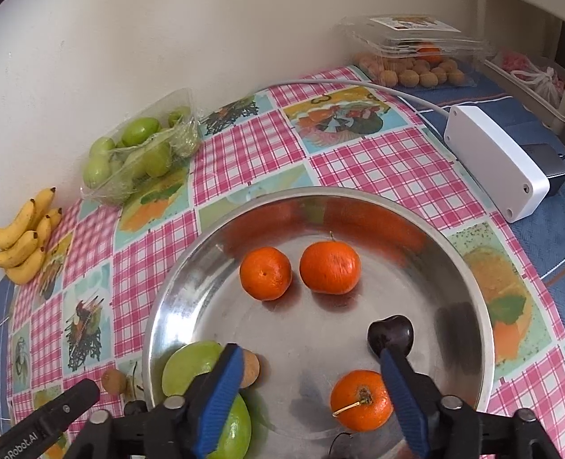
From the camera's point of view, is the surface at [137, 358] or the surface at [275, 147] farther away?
The surface at [275, 147], I'd say.

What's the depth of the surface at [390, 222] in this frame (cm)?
About 18.0 cm.

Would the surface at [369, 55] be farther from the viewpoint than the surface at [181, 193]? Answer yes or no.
yes

